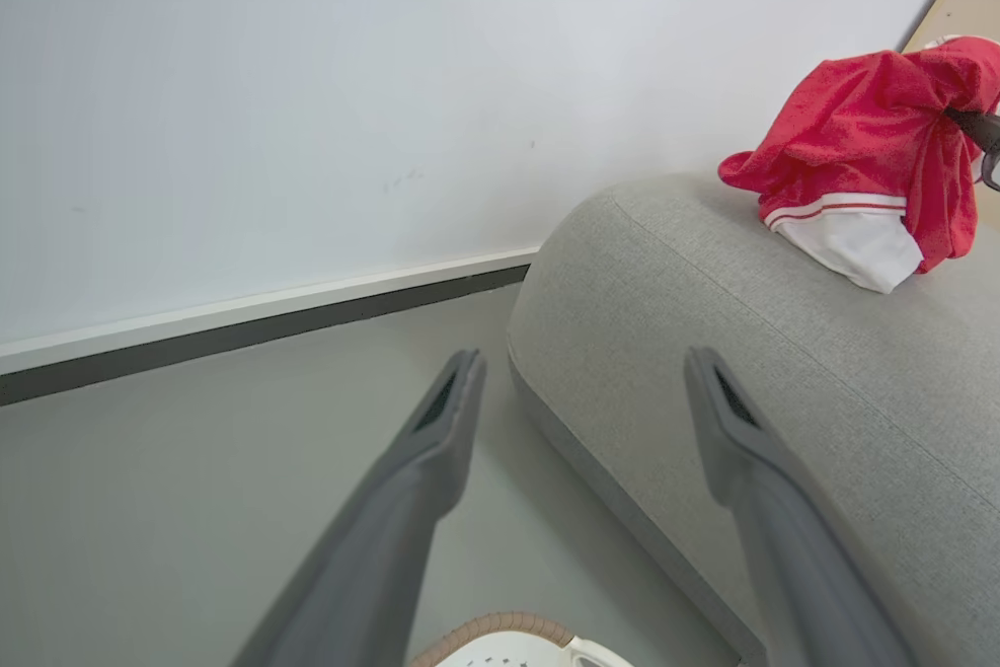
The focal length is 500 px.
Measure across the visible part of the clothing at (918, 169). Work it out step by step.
Actual span ≈ 19.7 cm
Endpoints: (816, 68), (975, 225)
Span in pixels = √((975 - 816)² + (225 - 68)²) = 223 px
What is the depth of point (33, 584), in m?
0.343
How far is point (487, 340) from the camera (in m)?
0.750
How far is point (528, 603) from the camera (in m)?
0.474
